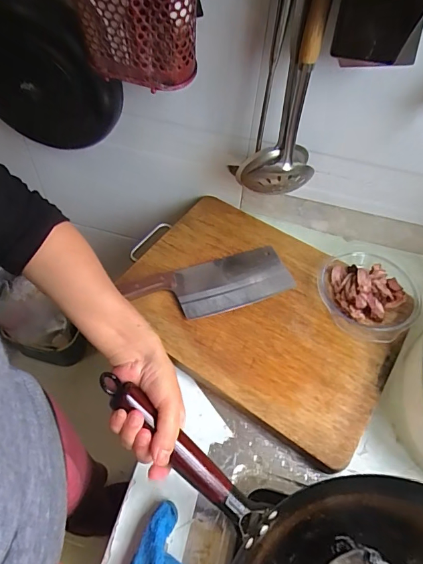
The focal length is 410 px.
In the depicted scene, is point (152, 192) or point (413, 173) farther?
point (152, 192)

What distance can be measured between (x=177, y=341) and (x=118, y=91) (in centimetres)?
38.3

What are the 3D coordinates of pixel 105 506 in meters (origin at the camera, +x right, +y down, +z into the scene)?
(-0.289, 0.609, 1.141)

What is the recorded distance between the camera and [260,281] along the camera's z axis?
0.674 meters

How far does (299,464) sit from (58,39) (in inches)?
25.80

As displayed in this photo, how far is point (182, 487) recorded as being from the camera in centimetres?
52.1

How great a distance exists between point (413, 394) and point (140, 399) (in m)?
0.384

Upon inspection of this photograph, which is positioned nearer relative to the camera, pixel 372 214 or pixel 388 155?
pixel 388 155

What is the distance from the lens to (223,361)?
0.588 m

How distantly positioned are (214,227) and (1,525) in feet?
1.751

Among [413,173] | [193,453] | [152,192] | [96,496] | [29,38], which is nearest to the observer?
[193,453]

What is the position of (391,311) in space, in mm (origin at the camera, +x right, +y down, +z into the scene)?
(272, 44, 635)

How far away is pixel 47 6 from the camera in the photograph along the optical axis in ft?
1.757

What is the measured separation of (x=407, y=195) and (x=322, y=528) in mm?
486

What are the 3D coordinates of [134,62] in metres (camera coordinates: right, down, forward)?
(-0.097, -0.278, 0.510)

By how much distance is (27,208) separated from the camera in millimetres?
393

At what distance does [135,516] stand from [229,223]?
0.461 metres

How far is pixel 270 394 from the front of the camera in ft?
1.856

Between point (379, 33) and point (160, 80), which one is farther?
point (160, 80)

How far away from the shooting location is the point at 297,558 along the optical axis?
1.639ft

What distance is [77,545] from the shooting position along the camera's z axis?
3.497 ft

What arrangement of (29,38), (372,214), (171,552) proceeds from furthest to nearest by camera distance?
(372,214) → (29,38) → (171,552)

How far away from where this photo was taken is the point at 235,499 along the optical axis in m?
0.433
